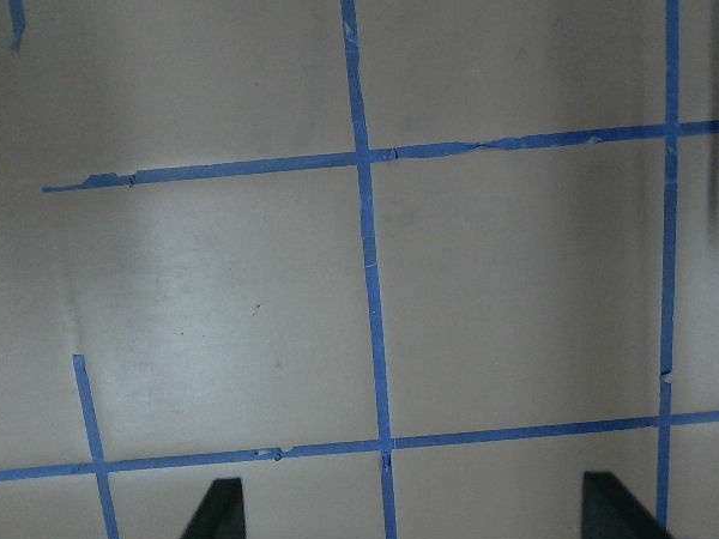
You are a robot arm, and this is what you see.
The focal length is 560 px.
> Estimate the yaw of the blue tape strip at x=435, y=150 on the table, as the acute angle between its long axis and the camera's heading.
82 deg
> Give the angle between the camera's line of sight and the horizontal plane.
80 deg
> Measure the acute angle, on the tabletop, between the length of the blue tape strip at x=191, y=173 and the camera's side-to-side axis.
5 deg
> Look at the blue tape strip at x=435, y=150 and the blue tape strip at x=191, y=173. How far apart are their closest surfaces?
1.3 cm
